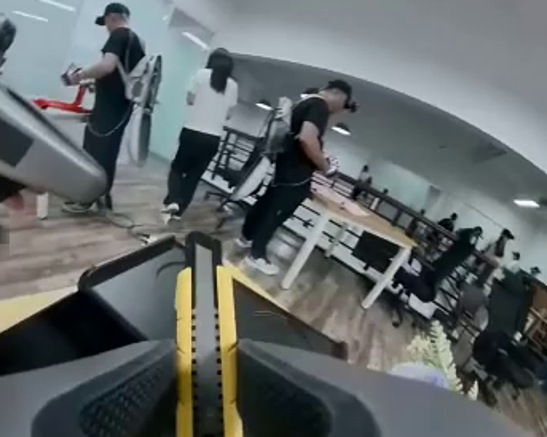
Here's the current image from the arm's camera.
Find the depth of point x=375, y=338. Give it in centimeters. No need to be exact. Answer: about 185 centimeters
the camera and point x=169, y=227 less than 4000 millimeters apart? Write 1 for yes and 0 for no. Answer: 1
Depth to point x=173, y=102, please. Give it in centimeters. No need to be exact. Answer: about 342 centimeters
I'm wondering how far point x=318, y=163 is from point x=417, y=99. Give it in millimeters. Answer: about 1990 millimeters
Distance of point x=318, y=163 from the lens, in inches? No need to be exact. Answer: about 65 inches
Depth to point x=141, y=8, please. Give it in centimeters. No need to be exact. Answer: about 219 centimeters
